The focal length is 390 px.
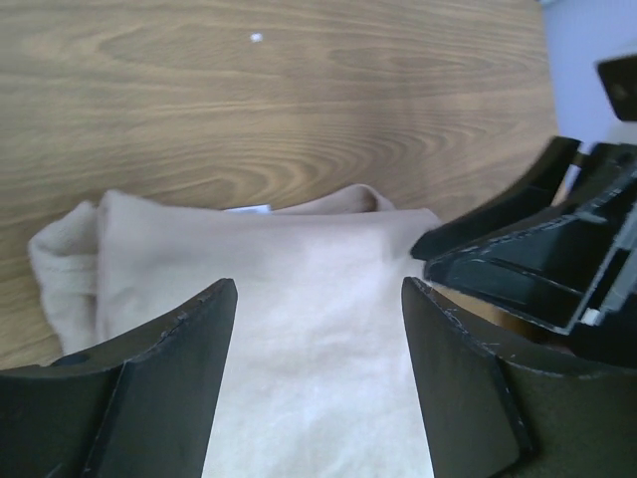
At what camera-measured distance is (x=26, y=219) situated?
0.161 m

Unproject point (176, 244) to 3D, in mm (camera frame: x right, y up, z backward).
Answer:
(-63, -2, -186)

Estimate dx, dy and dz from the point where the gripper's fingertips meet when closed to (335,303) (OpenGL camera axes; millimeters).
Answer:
(16, -21, -91)

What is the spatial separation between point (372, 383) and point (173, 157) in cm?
18.0

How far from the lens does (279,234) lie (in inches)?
8.58

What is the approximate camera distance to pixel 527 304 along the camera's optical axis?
0.187m

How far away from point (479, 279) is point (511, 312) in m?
0.023

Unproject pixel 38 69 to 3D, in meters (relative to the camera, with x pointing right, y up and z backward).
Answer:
(-0.113, 0.070, -0.165)

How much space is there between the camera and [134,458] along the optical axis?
0.077m

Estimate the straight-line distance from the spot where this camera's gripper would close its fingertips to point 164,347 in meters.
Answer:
0.070

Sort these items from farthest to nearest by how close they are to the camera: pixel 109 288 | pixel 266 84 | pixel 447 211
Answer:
pixel 447 211, pixel 266 84, pixel 109 288

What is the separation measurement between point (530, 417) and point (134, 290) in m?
0.158

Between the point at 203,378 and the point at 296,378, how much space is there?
12.1 centimetres

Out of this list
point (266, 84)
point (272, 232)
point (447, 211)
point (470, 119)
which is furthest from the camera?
point (470, 119)

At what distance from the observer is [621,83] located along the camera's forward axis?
214mm

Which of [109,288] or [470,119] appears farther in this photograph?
[470,119]

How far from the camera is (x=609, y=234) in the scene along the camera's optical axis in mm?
173

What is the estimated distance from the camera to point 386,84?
0.317 meters

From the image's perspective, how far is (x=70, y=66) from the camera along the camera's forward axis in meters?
0.173

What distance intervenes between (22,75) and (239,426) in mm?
183

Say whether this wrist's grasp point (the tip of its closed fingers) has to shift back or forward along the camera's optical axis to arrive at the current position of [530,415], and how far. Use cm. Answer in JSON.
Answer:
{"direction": "back", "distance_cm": 8.9}

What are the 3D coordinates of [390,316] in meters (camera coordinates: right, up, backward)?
(0.053, -0.052, -0.265)

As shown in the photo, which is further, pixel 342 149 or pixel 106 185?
pixel 342 149

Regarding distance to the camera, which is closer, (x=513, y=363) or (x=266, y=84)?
(x=513, y=363)

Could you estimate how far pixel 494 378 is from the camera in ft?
0.238

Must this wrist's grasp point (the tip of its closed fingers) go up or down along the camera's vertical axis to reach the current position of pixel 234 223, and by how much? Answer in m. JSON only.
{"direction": "up", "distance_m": 0.026}

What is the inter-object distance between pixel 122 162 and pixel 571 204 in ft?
0.687
